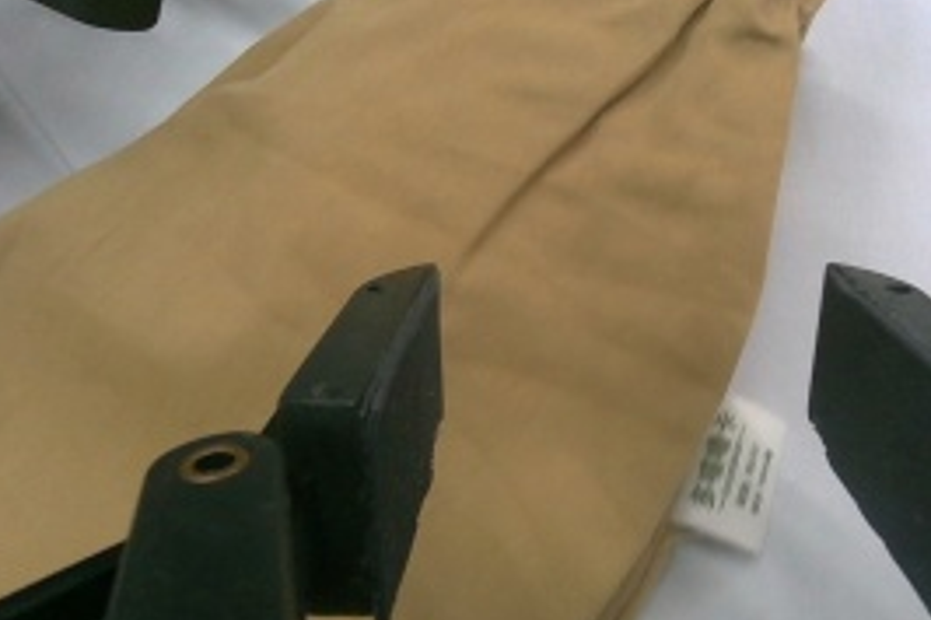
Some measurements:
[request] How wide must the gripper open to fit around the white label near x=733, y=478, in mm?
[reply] 14 mm.
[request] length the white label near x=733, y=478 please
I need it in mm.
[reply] 26 mm.
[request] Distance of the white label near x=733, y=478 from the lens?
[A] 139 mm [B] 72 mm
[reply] [A] 139 mm
